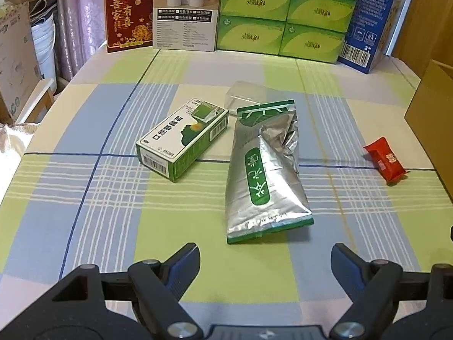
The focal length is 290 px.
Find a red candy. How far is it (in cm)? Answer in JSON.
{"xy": [379, 150], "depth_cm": 36.6}
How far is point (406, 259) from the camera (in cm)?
28.1
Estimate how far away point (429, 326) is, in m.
0.056
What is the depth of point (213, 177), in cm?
31.8
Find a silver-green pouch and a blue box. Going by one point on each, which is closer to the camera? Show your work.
Silver-green pouch: at (264, 192), depth ≈ 27.6 cm
Blue box: at (381, 0), depth ≈ 46.7 cm
Comparison: 27.6 < 46.7
Closer: silver-green pouch
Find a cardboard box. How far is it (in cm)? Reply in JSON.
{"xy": [181, 138], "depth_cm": 30.7}
